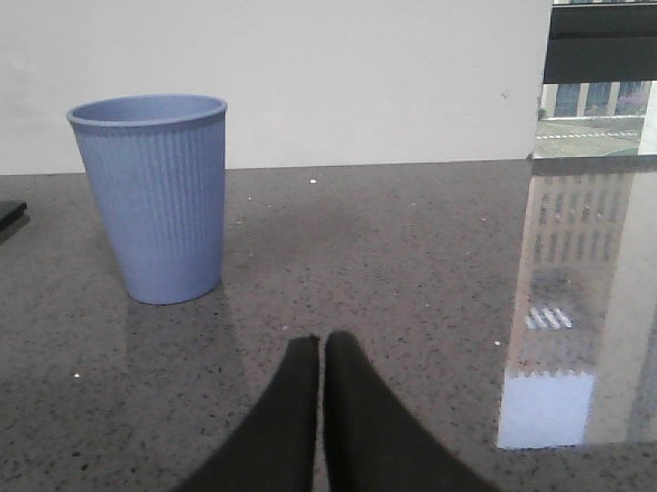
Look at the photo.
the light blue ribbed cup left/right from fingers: Left: 3.4 in.
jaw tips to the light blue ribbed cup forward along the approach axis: 6.7 in.
